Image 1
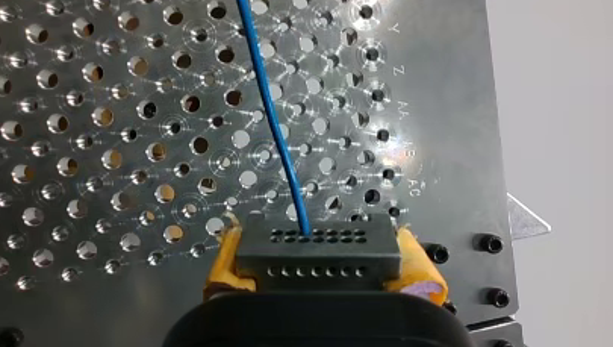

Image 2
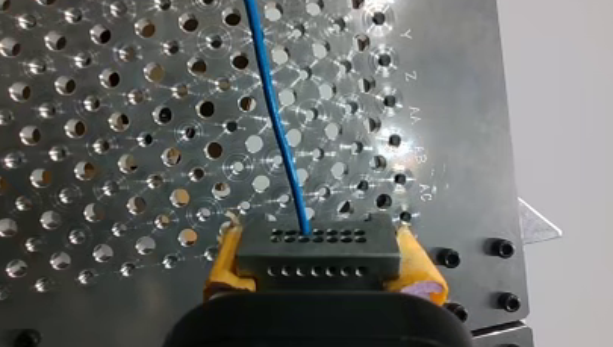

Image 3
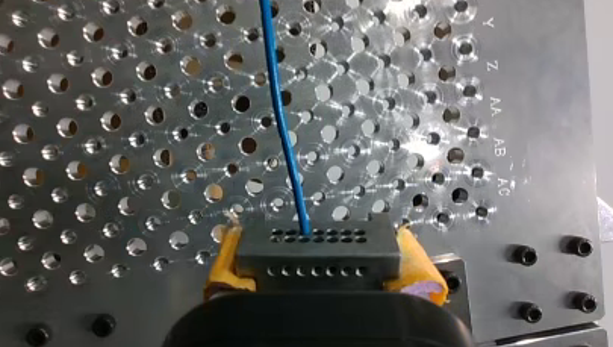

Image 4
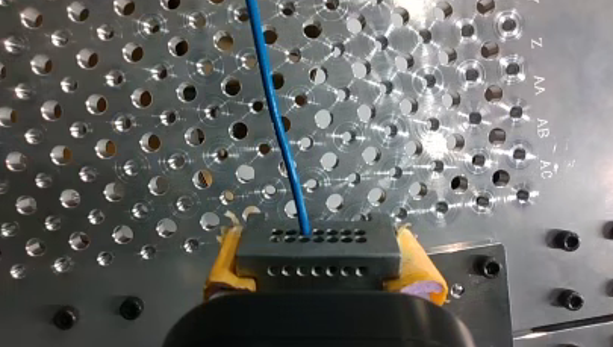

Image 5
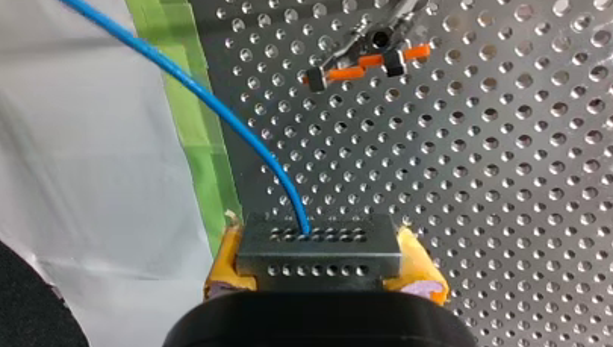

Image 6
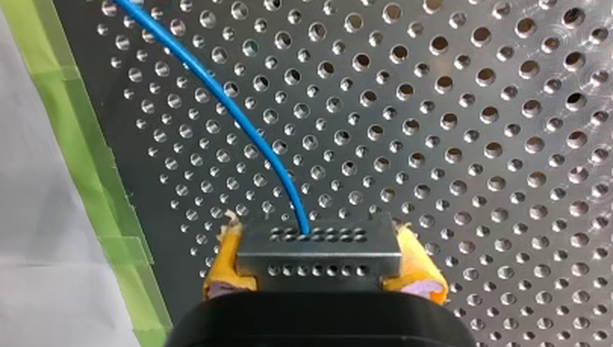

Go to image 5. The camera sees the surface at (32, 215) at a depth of 0.524 m.
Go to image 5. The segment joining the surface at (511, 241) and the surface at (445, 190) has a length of 0.063 m.
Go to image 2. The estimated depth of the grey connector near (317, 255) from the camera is 0.110 m.
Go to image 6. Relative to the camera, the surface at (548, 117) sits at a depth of 0.232 m.
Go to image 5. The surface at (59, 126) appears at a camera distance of 0.431 m.
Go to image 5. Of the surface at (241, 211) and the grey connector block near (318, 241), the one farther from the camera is the surface at (241, 211).
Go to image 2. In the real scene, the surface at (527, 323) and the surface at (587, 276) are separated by 0.045 m, point to point.
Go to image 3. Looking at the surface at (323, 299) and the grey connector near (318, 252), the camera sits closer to the surface at (323, 299).
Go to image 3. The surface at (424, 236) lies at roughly 0.228 m from the camera.
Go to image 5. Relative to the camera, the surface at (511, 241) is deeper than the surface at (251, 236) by 0.216 m.
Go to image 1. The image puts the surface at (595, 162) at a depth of 0.262 m.
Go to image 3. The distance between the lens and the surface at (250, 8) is 0.213 m.
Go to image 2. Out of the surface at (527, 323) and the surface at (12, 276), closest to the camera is the surface at (12, 276).
